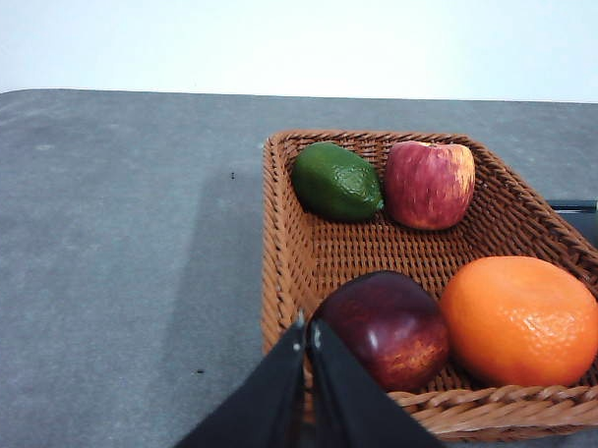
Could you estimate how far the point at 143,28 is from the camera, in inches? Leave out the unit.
25.4
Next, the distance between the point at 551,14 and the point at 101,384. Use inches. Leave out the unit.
29.5
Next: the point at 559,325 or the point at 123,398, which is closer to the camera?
point at 559,325
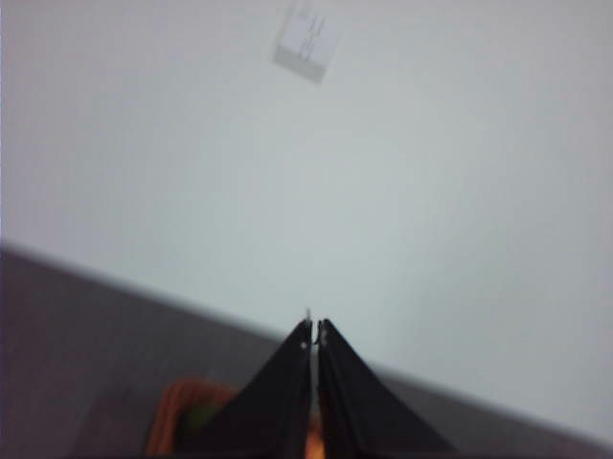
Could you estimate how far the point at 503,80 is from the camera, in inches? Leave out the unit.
29.1
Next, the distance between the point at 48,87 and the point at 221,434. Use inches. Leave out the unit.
28.6
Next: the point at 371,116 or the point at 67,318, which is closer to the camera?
point at 67,318
